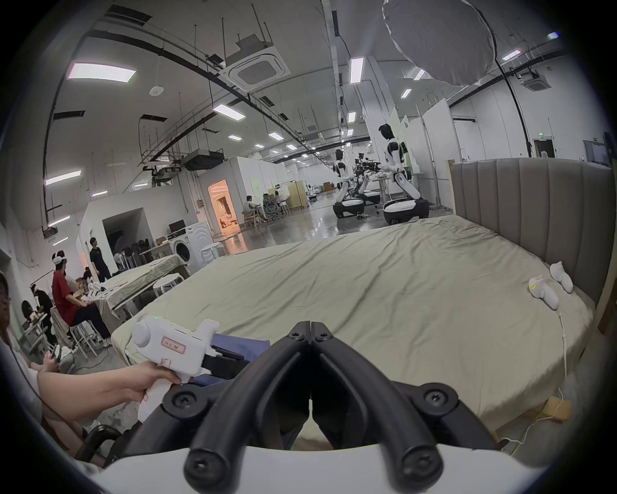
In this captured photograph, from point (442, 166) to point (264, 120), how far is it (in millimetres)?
7407

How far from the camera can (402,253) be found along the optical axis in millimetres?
706

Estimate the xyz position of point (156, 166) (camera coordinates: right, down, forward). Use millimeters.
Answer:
(-6184, -3287, 5308)

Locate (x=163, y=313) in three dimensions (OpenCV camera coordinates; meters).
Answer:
(-0.719, 0.329, 0.686)

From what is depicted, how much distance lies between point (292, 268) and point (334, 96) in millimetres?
8477

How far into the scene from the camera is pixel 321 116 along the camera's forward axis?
7249mm

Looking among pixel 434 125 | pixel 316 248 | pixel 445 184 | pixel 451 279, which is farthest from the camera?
pixel 445 184

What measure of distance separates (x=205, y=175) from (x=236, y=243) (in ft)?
15.966

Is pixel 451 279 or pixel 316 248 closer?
pixel 451 279

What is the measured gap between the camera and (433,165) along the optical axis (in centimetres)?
267.3

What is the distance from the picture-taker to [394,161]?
2.213 m

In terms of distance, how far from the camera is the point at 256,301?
641 mm

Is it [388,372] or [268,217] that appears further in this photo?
[268,217]

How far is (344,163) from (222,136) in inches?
266.59

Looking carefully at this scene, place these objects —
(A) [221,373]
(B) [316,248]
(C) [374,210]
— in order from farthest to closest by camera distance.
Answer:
(C) [374,210], (B) [316,248], (A) [221,373]

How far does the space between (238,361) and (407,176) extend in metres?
2.956

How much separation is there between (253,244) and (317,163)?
530.0 cm

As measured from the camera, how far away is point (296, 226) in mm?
4861

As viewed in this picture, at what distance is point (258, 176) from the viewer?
771.0cm

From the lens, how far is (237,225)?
24.755 feet

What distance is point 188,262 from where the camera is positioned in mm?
2687

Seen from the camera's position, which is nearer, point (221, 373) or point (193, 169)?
point (221, 373)

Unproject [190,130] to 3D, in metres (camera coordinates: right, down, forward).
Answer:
(-3.545, -3.521, 4.030)
